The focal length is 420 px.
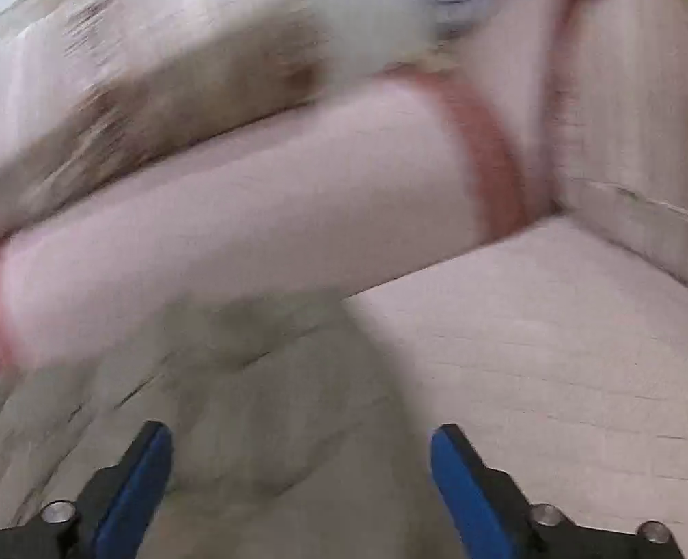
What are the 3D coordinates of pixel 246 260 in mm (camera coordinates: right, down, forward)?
(-108, -22, 458)

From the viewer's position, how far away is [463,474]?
3.57 inches

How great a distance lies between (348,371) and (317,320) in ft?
0.179

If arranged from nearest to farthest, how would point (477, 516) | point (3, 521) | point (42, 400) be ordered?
1. point (477, 516)
2. point (3, 521)
3. point (42, 400)

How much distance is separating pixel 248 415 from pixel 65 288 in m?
0.356

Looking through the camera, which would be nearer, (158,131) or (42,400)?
(42,400)

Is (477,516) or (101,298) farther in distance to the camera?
(101,298)

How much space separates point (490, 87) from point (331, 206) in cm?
33.0

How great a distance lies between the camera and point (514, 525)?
6.9 centimetres

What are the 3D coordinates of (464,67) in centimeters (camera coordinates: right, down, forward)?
(20.5, -35.3, 61.5)

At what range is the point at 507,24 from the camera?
1.675 ft

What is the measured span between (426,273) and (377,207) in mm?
97

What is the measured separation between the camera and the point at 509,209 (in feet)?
1.705

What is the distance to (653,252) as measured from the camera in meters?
0.384

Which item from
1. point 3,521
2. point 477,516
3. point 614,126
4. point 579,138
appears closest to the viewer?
point 477,516

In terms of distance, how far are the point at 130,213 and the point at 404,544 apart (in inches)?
17.73

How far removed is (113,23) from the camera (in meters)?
0.413

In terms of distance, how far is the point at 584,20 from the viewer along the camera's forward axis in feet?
1.290

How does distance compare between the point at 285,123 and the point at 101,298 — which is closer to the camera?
the point at 101,298

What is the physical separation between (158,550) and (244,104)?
476 mm

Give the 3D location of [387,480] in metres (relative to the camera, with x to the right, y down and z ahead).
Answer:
(0.023, 0.099, 0.191)

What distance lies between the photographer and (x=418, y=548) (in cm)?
15.9

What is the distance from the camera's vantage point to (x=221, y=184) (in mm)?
459
